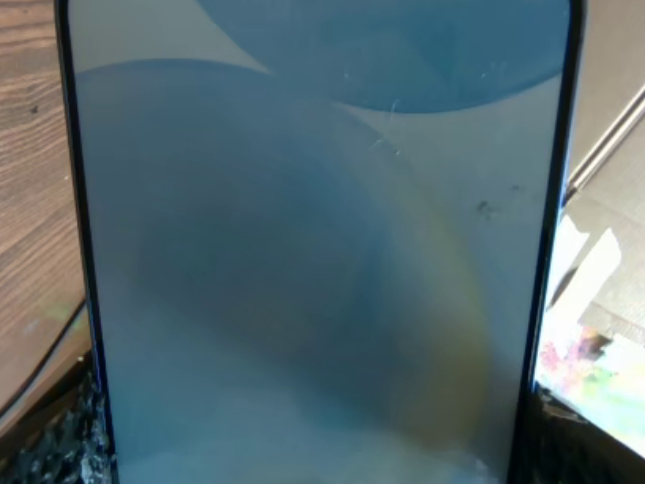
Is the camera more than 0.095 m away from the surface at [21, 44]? Yes.
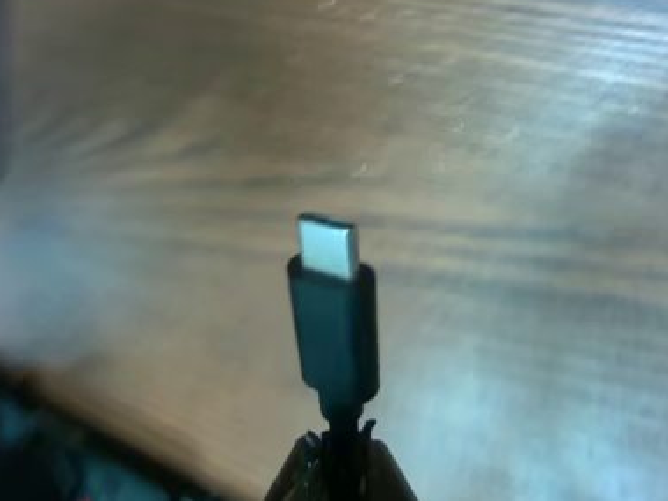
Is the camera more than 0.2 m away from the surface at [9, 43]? Yes.
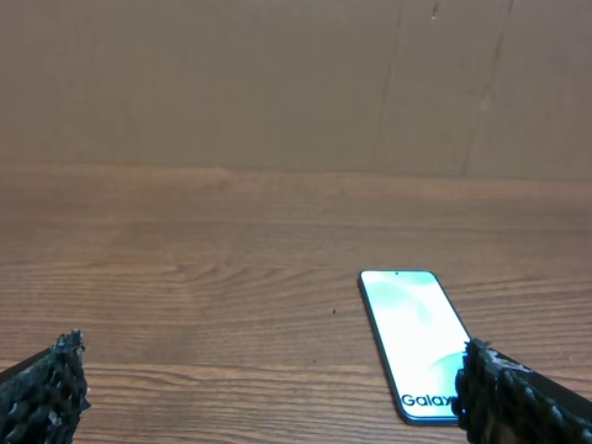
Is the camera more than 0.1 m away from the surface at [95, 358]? Yes.
